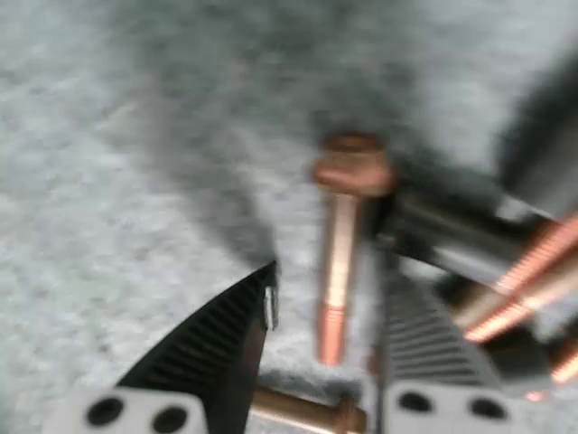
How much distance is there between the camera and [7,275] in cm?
13.7

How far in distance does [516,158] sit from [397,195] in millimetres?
31

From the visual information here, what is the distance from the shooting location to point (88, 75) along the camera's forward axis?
4.15 inches

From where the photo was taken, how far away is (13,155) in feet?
0.385

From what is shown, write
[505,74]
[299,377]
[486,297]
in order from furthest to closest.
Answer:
1. [299,377]
2. [486,297]
3. [505,74]

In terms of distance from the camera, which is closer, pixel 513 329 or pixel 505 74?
pixel 505 74

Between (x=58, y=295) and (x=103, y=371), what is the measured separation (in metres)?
0.036

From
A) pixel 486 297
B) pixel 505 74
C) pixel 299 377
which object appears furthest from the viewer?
pixel 299 377

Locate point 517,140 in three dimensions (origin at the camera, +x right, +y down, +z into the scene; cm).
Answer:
(5.8, -1.9, 10.4)

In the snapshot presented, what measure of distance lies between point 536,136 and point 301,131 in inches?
2.32

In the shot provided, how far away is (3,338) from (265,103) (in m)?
0.134

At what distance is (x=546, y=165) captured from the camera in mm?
99

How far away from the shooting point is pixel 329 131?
10.7 centimetres

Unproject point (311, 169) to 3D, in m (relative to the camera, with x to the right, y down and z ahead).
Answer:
(0.006, -0.013, 0.112)

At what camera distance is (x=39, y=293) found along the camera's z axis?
14.0 cm

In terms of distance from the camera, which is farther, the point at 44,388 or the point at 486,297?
the point at 44,388

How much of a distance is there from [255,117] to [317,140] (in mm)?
17

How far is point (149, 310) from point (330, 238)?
0.227 ft

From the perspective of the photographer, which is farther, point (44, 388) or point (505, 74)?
point (44, 388)

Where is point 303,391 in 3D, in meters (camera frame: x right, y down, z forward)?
(0.005, 0.066, 0.153)

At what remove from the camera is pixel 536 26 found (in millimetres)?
91

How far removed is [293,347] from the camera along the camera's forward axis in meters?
0.143

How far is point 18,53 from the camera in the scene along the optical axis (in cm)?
10.4
